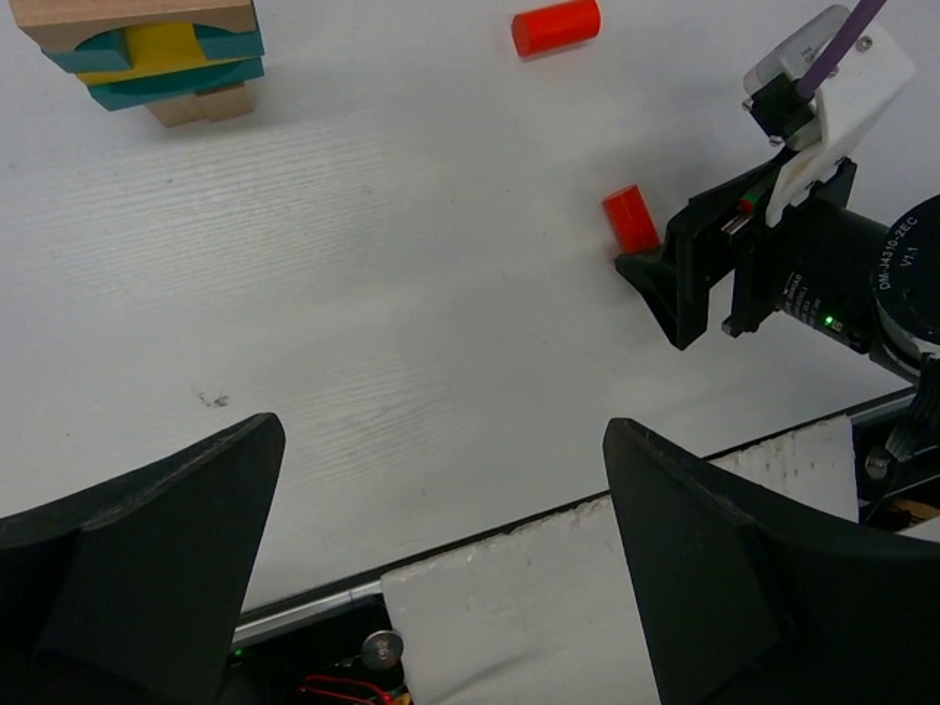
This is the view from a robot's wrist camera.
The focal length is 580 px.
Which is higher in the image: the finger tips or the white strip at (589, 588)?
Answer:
the finger tips
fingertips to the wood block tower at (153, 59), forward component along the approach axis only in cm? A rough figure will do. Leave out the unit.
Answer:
17
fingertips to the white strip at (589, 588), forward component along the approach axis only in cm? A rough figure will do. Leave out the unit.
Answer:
6
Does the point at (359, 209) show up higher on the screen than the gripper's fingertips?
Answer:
yes
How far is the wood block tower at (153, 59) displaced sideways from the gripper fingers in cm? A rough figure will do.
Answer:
left 13
